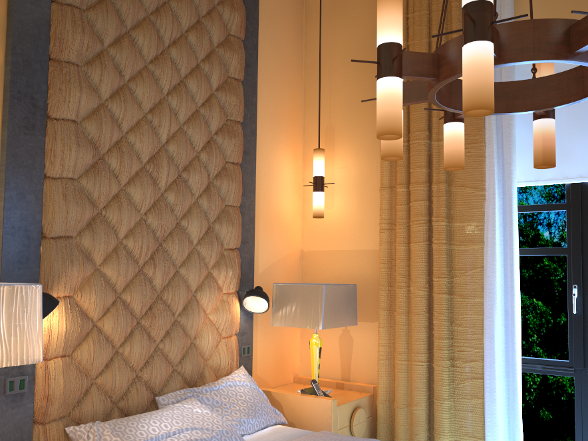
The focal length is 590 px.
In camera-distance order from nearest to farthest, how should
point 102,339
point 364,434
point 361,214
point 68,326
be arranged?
1. point 68,326
2. point 102,339
3. point 364,434
4. point 361,214

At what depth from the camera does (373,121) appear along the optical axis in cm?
457

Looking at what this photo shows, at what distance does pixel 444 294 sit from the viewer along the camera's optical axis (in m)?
3.92

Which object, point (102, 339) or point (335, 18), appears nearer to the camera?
point (102, 339)

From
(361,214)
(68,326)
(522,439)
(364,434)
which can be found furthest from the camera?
(361,214)

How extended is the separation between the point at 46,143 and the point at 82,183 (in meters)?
0.26

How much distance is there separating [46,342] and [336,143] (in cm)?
276

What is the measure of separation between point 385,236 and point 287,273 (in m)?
0.88

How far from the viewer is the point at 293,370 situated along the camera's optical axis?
4.65 m

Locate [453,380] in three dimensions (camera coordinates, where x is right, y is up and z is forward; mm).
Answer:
(1059, -1058, 3911)

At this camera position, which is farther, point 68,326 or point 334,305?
point 334,305

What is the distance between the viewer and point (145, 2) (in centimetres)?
340

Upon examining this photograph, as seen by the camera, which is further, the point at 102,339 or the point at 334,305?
the point at 334,305

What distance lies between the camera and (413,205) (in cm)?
410

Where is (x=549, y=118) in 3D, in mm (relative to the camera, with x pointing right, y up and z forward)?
(1061, 425, 2501)

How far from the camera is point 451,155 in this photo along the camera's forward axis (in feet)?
8.40

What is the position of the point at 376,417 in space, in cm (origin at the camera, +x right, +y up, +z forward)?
(61, -144, 430)

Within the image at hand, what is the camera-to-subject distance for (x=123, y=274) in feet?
10.3

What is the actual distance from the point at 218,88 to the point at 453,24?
1660mm

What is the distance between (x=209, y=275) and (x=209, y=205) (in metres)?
0.45

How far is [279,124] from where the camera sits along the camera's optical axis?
15.2 feet

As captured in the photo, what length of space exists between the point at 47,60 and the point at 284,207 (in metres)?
2.21

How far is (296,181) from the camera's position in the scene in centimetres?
481
